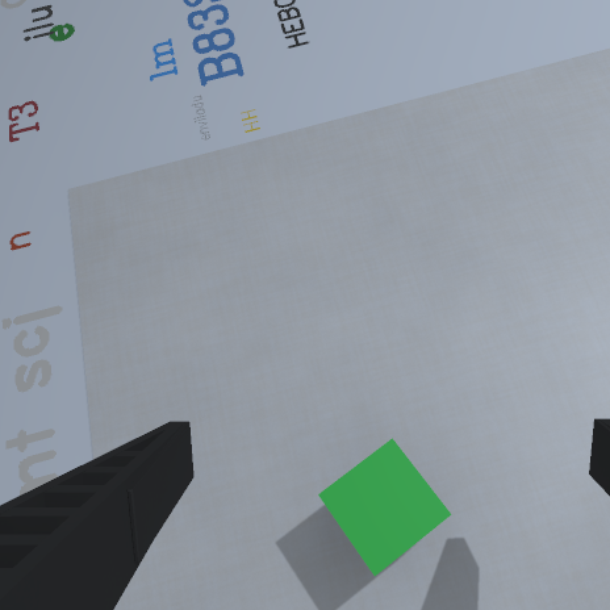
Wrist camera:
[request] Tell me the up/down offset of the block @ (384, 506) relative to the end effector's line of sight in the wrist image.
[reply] A correction of 2.8 cm down.
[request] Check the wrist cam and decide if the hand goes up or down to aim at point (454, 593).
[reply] It has to go down to point at point (454, 593).
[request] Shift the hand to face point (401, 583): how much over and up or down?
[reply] Translate 0.6 cm to the right and 6.4 cm down.
